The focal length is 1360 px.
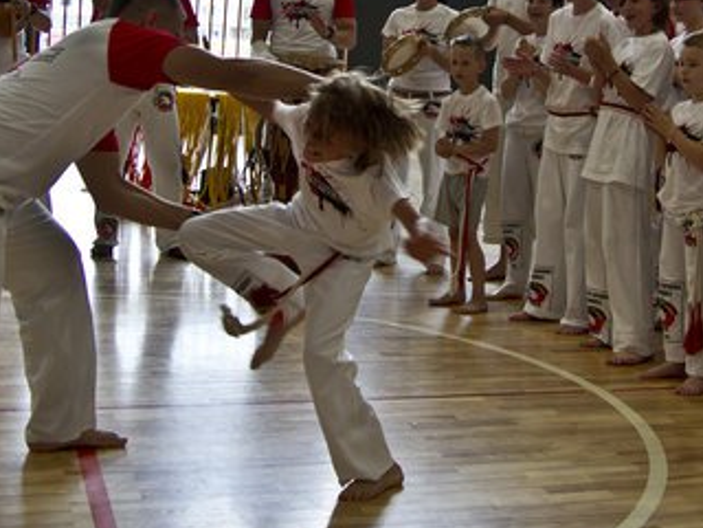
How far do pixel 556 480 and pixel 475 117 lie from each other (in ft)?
9.97

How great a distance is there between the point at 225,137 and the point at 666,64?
3.91m

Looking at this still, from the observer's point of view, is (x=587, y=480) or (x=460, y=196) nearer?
(x=587, y=480)

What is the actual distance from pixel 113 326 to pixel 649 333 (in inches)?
91.4

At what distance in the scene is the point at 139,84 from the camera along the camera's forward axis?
3.40m

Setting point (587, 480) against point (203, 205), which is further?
point (203, 205)

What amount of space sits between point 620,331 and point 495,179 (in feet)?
6.51

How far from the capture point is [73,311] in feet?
13.5

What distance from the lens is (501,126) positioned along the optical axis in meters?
6.98

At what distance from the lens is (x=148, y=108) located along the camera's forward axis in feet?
25.0

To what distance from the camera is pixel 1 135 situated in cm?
343

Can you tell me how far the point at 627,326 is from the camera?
5.84 metres

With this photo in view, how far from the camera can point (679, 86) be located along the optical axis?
19.2ft

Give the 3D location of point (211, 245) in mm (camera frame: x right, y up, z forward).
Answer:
(-419, 56, 4096)

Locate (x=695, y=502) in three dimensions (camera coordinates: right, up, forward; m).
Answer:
(1.00, -0.69, 4.01)

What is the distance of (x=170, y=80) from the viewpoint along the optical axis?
130 inches

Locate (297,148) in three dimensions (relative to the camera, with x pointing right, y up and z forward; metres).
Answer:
(-0.15, 0.33, 3.87)

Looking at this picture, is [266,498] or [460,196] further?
[460,196]

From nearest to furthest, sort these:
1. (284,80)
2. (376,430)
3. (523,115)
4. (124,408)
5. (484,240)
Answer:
(284,80), (376,430), (124,408), (523,115), (484,240)

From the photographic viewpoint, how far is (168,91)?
25.4ft

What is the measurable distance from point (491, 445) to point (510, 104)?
9.65 ft

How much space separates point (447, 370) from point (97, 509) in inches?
82.4

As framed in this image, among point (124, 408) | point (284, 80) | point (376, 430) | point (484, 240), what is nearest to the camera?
point (284, 80)
